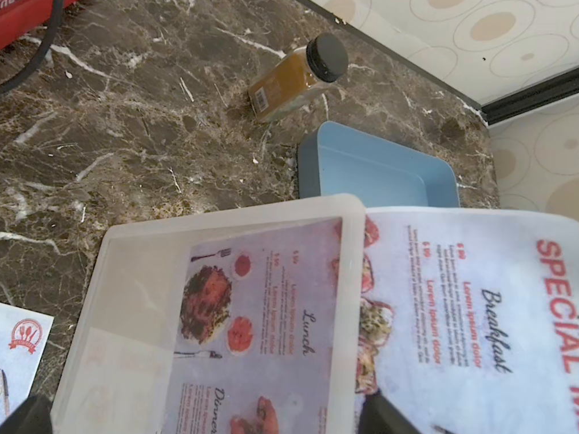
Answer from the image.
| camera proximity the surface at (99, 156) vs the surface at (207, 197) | The surface at (99, 156) |
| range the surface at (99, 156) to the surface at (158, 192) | 2.4 in |
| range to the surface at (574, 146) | 31.2 in |
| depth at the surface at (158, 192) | 13.4 in |
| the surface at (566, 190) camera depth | 31.0 in |
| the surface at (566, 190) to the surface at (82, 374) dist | 32.5 in |
